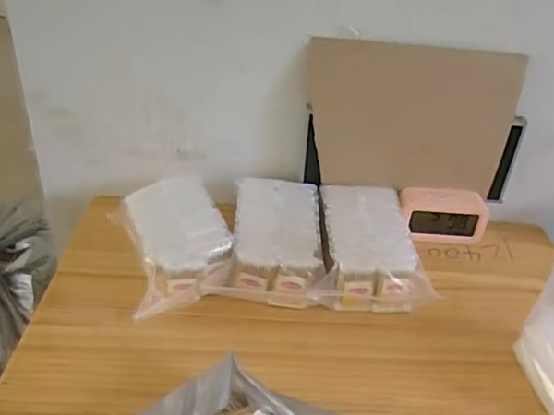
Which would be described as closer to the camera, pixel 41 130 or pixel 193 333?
pixel 193 333

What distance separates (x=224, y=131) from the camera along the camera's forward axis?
0.852 m

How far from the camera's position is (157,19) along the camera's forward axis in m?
0.783

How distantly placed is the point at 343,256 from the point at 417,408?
0.212 m

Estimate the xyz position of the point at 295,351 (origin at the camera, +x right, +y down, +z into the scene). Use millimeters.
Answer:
(25, 191, 719)

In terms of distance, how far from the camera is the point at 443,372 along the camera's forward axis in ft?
2.250

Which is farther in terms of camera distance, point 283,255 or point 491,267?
point 491,267

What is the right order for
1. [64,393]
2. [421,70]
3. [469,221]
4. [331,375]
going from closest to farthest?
[64,393]
[331,375]
[421,70]
[469,221]

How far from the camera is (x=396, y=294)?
2.463ft

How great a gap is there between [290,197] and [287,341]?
0.226 m

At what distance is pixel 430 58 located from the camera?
0.780 m

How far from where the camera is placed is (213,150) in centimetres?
85.3

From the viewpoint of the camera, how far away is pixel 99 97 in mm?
847

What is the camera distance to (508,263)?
2.846 ft

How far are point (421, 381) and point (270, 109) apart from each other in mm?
455

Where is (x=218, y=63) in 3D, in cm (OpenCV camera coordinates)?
(-8.6, -21.2, 80.0)

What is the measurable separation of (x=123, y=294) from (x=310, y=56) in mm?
449

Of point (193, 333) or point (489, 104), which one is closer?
point (193, 333)

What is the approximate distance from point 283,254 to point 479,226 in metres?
0.351

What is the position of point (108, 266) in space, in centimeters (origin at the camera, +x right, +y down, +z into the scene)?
(-26.8, 9.3, 86.5)

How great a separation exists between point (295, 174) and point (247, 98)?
15.4cm

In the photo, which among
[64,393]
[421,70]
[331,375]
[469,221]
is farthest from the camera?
[469,221]

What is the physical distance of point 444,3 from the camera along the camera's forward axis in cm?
82.6
